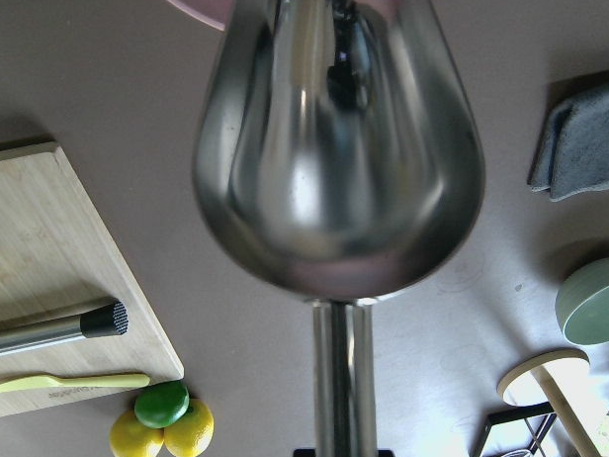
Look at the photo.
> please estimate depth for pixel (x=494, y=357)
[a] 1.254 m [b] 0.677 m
[b]
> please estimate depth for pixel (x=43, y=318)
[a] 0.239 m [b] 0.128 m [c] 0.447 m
[c]
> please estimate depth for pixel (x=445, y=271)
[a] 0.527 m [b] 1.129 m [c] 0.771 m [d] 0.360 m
[a]
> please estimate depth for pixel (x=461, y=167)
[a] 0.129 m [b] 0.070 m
[a]
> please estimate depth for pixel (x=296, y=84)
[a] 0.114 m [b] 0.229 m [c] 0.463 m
[a]
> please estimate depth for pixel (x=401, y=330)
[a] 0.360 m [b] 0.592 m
[b]
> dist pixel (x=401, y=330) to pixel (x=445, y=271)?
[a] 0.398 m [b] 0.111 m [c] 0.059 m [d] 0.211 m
[b]
